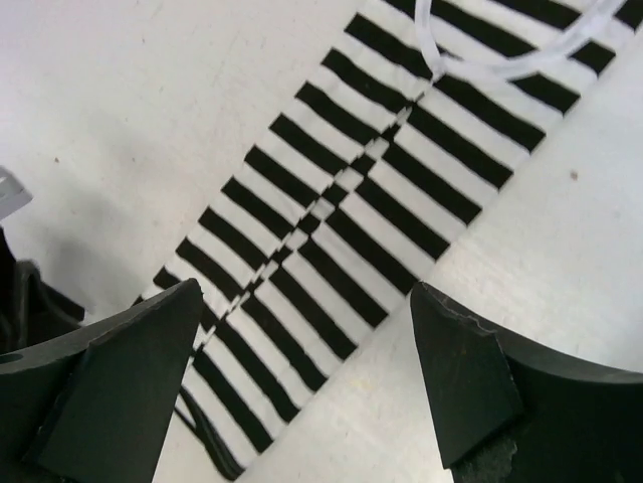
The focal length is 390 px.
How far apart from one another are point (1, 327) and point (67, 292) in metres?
0.162

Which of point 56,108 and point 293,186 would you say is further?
point 56,108

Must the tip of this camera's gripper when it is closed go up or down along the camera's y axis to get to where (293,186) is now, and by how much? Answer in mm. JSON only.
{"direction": "up", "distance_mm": 74}

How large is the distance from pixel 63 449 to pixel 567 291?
0.339 metres

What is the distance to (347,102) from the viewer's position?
36.9cm

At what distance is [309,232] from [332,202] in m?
0.035

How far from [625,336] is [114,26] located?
591 millimetres

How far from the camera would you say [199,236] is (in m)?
0.397

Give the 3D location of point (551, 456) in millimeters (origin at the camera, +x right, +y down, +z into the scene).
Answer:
(37, 34, 63)

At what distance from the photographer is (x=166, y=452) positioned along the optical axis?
15.21 inches

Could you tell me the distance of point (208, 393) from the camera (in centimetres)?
38.0

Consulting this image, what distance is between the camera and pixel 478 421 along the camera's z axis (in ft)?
0.285

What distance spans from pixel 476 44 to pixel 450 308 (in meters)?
0.317

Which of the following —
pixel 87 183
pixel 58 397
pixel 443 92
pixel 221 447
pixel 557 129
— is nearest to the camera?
pixel 58 397

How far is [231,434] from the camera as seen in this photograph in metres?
0.371

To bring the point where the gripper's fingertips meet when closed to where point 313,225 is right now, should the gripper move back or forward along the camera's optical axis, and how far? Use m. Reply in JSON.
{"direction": "forward", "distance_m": 0.216}

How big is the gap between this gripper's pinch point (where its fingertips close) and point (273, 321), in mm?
229

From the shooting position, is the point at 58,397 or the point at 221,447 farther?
the point at 221,447

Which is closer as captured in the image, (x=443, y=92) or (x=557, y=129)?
(x=557, y=129)

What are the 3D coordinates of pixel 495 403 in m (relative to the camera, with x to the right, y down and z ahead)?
(0.035, 0.031, 0.079)

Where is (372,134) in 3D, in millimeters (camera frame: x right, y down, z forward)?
(46, -103, 360)

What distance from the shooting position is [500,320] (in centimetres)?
32.0

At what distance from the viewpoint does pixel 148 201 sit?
41.6 cm

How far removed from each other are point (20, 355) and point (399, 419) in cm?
31.0

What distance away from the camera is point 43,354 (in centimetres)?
7.8

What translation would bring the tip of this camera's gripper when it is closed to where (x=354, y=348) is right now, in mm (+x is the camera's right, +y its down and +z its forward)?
(35, 73, 198)

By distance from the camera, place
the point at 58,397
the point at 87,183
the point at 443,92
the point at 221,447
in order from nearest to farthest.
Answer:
1. the point at 58,397
2. the point at 443,92
3. the point at 221,447
4. the point at 87,183
